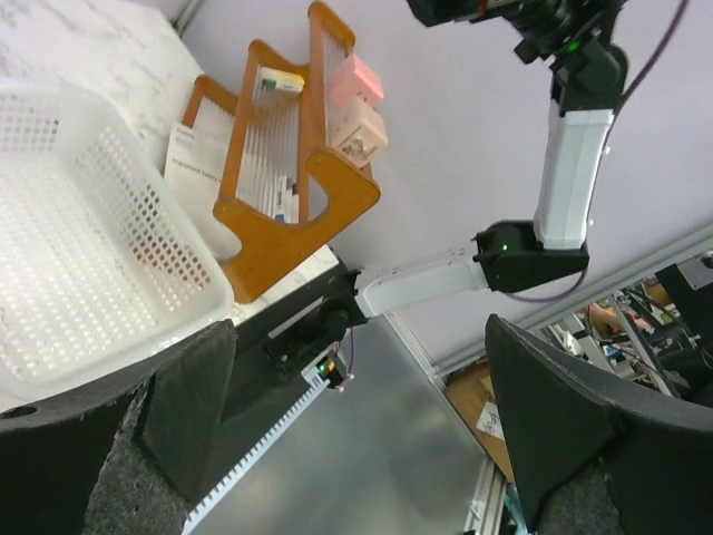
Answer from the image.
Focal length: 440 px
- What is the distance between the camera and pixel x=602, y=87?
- 16.8 in
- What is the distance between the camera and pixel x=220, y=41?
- 39.8 in
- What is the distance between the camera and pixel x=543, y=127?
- 31.0 in
